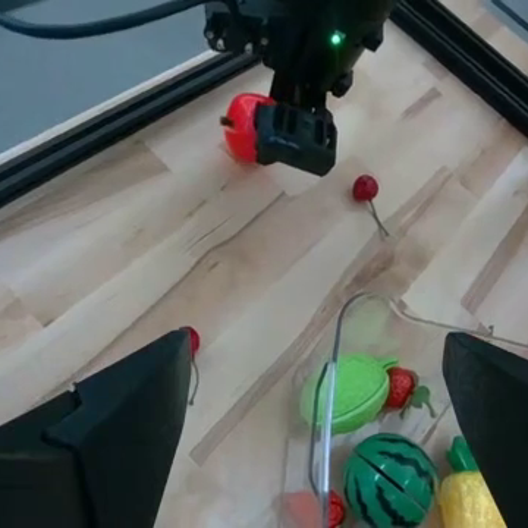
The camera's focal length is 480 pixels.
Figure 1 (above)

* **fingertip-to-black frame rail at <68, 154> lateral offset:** Left 0.179 m.
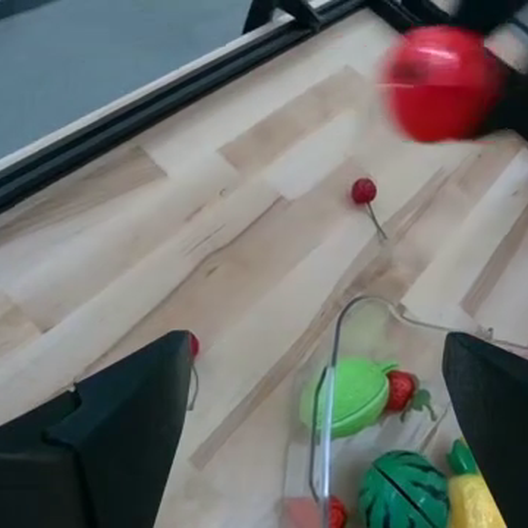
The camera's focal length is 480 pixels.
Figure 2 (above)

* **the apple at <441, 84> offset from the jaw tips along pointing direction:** 0.147 m.
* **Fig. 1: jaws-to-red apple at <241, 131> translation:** Left 0.043 m, up 0.027 m, forward 0.337 m.
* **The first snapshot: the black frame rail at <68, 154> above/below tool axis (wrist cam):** Up 0.012 m.
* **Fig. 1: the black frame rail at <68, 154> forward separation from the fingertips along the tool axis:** 0.291 m.
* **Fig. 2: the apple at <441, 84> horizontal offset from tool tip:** Right 0.068 m.
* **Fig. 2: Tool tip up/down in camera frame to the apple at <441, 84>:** Up.
